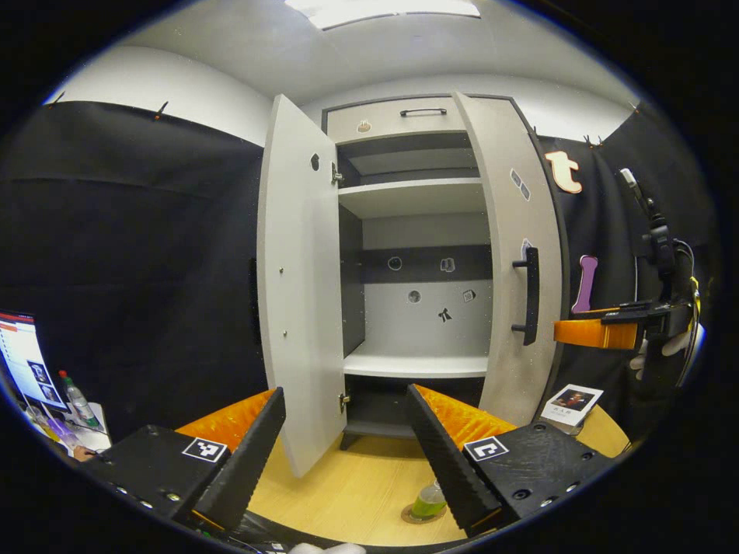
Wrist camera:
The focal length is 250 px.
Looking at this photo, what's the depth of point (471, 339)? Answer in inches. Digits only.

27.7

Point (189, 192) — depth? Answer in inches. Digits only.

27.9

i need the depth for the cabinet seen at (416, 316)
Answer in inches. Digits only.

29.1

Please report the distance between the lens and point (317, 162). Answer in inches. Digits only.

16.8

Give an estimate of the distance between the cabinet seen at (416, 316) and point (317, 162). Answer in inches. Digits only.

21.6

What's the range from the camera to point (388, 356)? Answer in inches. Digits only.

23.9

